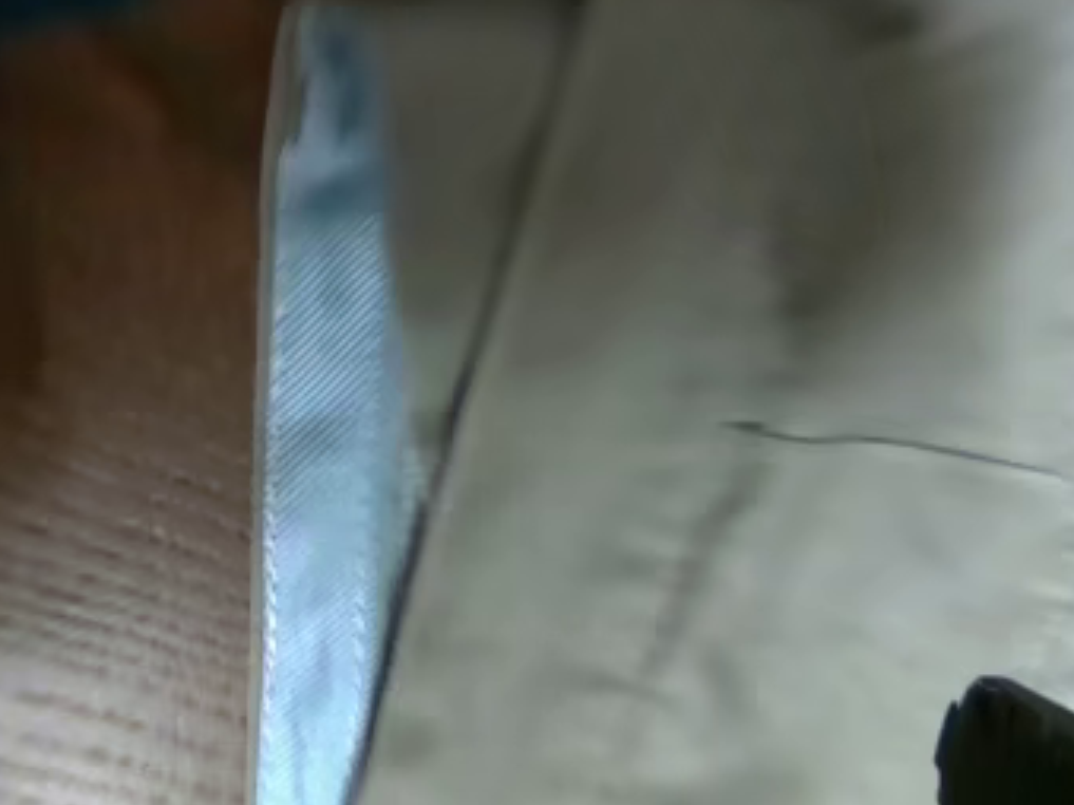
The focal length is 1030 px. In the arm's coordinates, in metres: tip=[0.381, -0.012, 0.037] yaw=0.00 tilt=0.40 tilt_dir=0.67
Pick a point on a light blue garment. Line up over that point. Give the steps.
Light blue garment: at (343, 489)
Going straight down, the gripper lands at: (342, 550)
Offset right in the picture ≈ 0.000 m
Offset up in the picture ≈ 0.009 m
Picture right, in the arm's axes = (cos(yaw), sin(yaw)) = (cos(0.00), sin(0.00)) = (1.000, 0.000)
Picture up, in the arm's axes = (-sin(yaw), cos(yaw)) = (0.000, 1.000)
Move = offset right * picture right + offset up * picture up = 0.000 * (1.000, 0.000) + 0.009 * (0.000, 1.000) = (0.000, 0.009) m
Target = tip + move = (0.381, -0.012) + (0.000, 0.009) = (0.381, -0.003) m
Distance to move = sqrt(0.000^2 + 0.009^2) = 0.009 m
Lined up already (within 0.02 m)? 0.009 < 0.02, so yes
